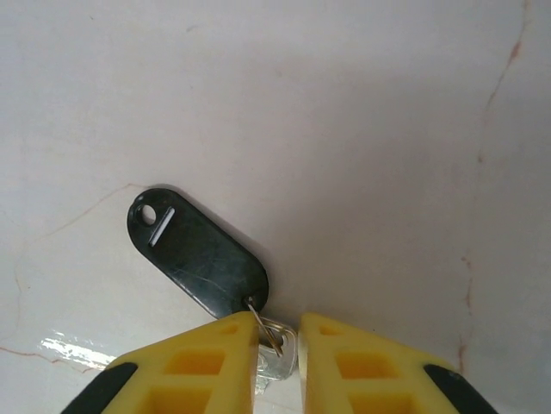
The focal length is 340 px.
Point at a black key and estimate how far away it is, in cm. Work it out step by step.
Location: (199, 260)
Edges: (134, 199), (261, 309)
Span in the image = √((261 − 134)² + (309 − 199)²) = 168 px
Real span ≈ 4.9 cm
Distance from the camera = focal length × real span / span in the image = 340 × 4.9 / 168 = 9.9 cm
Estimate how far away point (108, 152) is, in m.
0.101
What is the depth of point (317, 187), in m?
0.087
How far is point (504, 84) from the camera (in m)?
0.073
